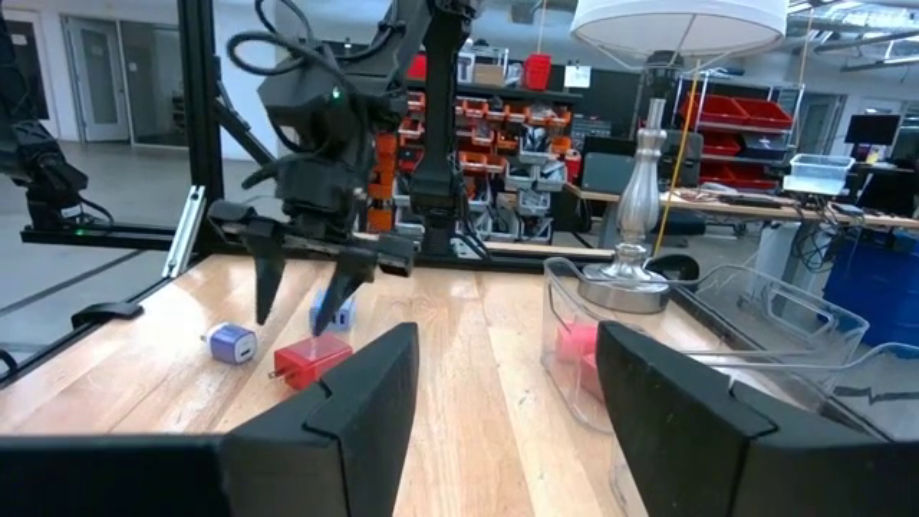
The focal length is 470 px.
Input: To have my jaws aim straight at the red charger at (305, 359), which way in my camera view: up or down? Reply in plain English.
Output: From the wrist cam's viewpoint, getting the tool on the red charger at (305, 359) means going down.
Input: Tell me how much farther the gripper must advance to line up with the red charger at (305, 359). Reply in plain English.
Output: Only counting the approach direction, the red charger at (305, 359) is forward of the fingertip plane by 25.5 centimetres.
